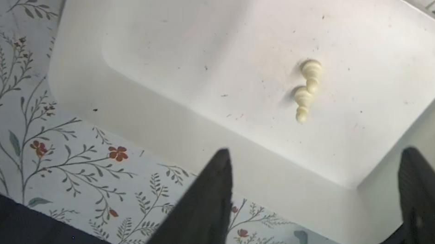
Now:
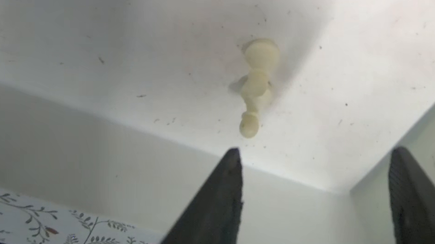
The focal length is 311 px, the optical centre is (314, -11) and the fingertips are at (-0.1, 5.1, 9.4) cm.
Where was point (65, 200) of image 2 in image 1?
[174, 159]
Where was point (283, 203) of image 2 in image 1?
[311, 188]
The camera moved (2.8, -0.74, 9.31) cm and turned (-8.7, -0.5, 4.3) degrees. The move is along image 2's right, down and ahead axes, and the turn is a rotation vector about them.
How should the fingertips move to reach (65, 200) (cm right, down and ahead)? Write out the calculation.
Same point in image 1: (174, 159)
Lens distortion: small
Without the rotation = (174, 159) rotated by (8.7, 0.5, -4.3) degrees = (197, 110)
Disparity in x = 197 - 65 = 132 px
Pixels from centre = 197 - 314 = -117 px
Depth = (focal length · move right - pixels from centre · move ahead) / disparity = (311 · 2.8 - (-117) · 9.31) / 132 = (870.8 - (-1089.27)) / 132 = 1960.07 / 132 = 14.8 cm
Right of the camera ≈ -11.9 cm
Down from the camera ≈ 9.4 cm
Offset = (right, down, depth) - fingertips = (-11.9, 9.4, 14.8) - (-0.1, 5.1, 9.4) = (-11.8, 4.3, 5.4) cm
Between the fingers? no
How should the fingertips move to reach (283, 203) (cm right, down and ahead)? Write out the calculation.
Same point in image 1: (311, 188)
Lens distortion: small
Without the rotation = (311, 188) rotated by (8.7, 0.5, -4.3) degrees = (326, 127)
Disparity in y = 127 - 203 = -76 px
Pixels from centre = 127 - (-11) = 138 px
Depth = (focal length · move down - pixels from centre · move ahead) / disparity = (311 · (-0.74) - 138 · 9.31) / (-76) = (-230.14 - 1284.78) / (-76) = -1514.92 / (-76) = 19.9 cm
Right of the camera ≈ -2.0 cm
Down from the camera ≈ 12.8 cm
Offset = (right, down, depth) - fingertips = (-2.0, 12.8, 19.9) - (-0.1, 5.1, 9.4) = (-1.9, 7.7, 10.5) cm
Between the fingers? no
